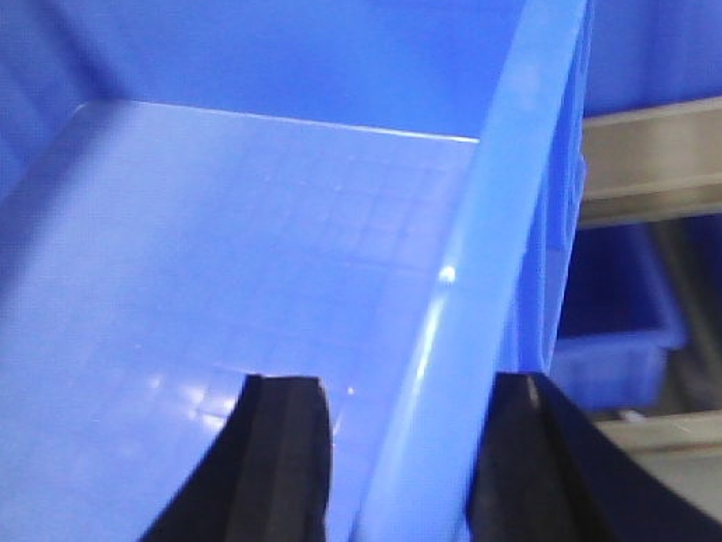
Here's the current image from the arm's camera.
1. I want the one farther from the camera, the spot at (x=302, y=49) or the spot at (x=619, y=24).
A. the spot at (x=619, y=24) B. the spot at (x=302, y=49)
A
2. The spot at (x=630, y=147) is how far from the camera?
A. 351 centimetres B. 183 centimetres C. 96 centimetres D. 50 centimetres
D
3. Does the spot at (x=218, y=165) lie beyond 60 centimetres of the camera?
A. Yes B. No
B
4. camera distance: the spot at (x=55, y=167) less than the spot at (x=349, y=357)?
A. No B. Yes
A
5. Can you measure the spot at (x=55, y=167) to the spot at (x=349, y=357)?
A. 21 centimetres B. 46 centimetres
A
